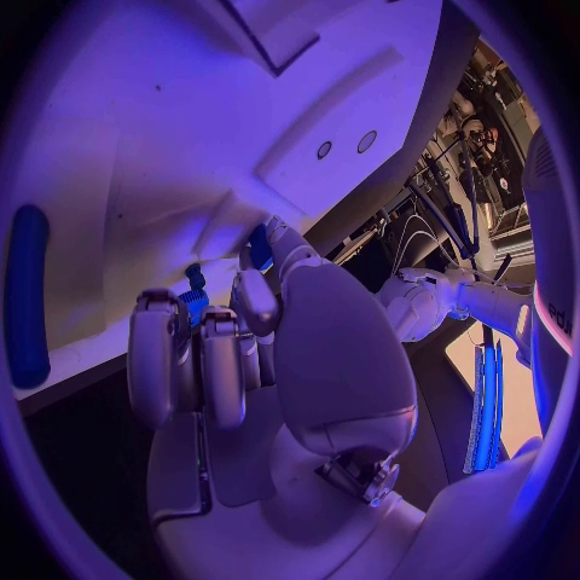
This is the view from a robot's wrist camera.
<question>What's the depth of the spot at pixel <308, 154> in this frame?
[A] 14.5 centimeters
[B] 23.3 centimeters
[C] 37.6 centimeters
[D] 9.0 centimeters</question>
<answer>D</answer>
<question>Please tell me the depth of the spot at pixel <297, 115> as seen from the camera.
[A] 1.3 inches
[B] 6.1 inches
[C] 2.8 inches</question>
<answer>C</answer>
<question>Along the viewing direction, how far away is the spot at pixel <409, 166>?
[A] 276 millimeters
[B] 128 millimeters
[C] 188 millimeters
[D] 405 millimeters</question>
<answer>A</answer>
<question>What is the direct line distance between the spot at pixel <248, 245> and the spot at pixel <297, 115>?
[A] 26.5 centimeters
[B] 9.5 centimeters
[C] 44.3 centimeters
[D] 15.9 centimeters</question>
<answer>B</answer>
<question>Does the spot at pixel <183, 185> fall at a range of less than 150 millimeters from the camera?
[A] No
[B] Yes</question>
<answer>B</answer>
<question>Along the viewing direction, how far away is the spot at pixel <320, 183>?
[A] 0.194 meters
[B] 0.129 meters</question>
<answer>B</answer>
